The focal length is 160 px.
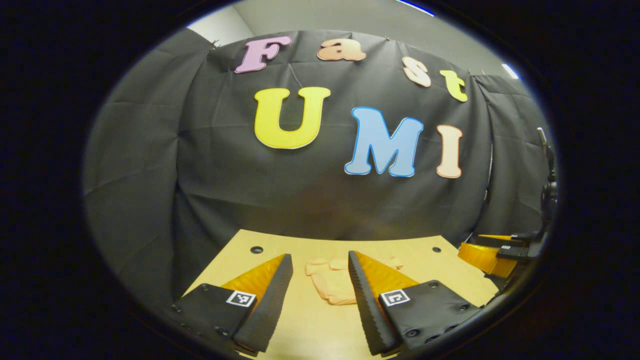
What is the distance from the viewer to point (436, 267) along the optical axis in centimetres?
49.0

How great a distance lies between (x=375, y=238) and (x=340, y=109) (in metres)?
0.761

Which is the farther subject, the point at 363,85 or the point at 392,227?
the point at 392,227

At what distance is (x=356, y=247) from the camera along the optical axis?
2.327 ft

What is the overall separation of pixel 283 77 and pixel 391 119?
596mm

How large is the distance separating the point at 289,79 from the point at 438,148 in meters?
0.887

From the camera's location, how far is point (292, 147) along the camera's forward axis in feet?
2.286

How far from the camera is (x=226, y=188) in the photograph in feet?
2.369

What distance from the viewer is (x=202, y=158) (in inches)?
27.30

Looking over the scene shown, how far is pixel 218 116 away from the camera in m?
0.666

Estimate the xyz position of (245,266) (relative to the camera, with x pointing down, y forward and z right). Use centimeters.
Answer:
(36.1, 49.1, -28.7)

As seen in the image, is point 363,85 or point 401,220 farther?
point 401,220

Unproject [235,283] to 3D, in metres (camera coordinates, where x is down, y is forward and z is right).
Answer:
(0.080, 0.080, -0.060)

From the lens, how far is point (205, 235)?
0.768 meters

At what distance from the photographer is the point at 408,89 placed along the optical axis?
24.68 inches

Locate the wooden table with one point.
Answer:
[300, 325]

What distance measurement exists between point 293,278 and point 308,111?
788 millimetres
